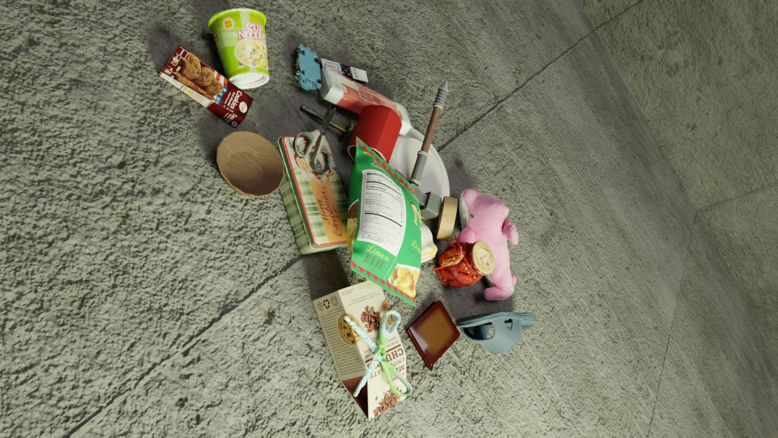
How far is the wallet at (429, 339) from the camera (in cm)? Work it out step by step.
Opposite edges: (440, 300), (429, 370)
Physical size ~ 13.7 cm
Size in pixels = sqrt((440 - 429)**2 + (370 - 300)**2) = 71 px
Focal length ~ 560 px
Distance = focal length * physical size / size in pixels = 560 * 13.7 / 71 = 108.1 cm
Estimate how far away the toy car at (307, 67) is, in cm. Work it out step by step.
Opposite edges: (307, 46), (307, 91)
Physical size ~ 8.6 cm
Size in pixels = 91 - 46 = 45 px
Distance = focal length * physical size / size in pixels = 560 * 8.6 / 45 = 107.0 cm
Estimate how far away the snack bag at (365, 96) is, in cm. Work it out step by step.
Opposite edges: (321, 81), (411, 124)
Physical size ~ 20.7 cm
Size in pixels = sqrt((411 - 321)**2 + (124 - 81)**2) = 100 px
Distance = focal length * physical size / size in pixels = 560 * 20.7 / 100 = 115.9 cm
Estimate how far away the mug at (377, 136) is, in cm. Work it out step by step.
Opposite edges: (374, 104), (353, 158)
Physical size ~ 11.5 cm
Size in pixels = sqrt((374 - 353)**2 + (158 - 104)**2) = 58 px
Distance = focal length * physical size / size in pixels = 560 * 11.5 / 58 = 111.0 cm
